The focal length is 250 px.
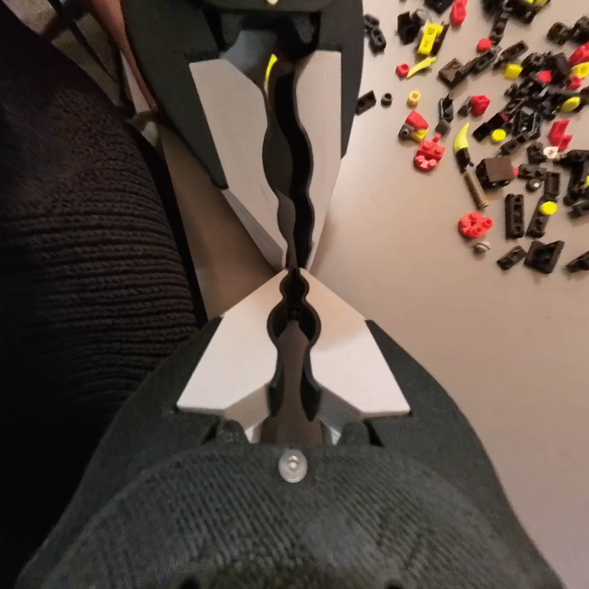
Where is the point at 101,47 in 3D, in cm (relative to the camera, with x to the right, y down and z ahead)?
(-70.4, -89.9, 89.9)

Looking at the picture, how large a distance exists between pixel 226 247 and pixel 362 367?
12.3 cm

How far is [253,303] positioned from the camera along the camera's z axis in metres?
0.103

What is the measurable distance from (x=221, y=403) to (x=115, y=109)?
168mm

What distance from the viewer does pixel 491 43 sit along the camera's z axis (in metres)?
0.177

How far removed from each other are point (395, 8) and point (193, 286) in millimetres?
254

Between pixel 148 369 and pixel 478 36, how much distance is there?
12.15 inches

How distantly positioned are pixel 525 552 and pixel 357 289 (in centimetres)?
12.6

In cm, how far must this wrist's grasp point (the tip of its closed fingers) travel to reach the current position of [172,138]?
13.2

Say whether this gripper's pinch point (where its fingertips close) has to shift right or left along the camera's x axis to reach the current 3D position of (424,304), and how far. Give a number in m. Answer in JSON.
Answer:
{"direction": "right", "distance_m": 0.082}

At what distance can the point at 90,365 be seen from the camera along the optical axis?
10.4cm

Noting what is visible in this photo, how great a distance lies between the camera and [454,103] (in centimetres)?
17.3

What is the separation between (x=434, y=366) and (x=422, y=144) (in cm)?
14.3

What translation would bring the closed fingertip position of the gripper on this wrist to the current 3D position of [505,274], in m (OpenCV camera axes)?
(0.134, 0.001, 0.004)

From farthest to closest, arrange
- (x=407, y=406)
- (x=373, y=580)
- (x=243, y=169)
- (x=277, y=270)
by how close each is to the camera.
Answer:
(x=277, y=270), (x=243, y=169), (x=407, y=406), (x=373, y=580)

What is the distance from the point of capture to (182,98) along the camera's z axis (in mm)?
85

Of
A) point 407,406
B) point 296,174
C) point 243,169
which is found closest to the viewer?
point 407,406

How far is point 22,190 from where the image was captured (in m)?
0.100

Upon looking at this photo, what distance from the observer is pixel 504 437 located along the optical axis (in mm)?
144

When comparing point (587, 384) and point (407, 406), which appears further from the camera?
point (587, 384)

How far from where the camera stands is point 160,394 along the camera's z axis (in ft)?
0.221

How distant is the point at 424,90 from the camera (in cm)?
17.6

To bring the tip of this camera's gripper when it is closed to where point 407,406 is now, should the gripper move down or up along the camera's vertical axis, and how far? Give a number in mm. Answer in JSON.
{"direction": "down", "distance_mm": 44}

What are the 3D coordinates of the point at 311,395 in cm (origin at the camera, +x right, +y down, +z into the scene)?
(0.5, 3.0, 7.4)

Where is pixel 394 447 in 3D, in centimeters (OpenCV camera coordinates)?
(2.3, 3.5, 5.6)

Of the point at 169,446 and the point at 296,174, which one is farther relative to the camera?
the point at 296,174

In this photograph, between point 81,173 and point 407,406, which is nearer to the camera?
point 407,406
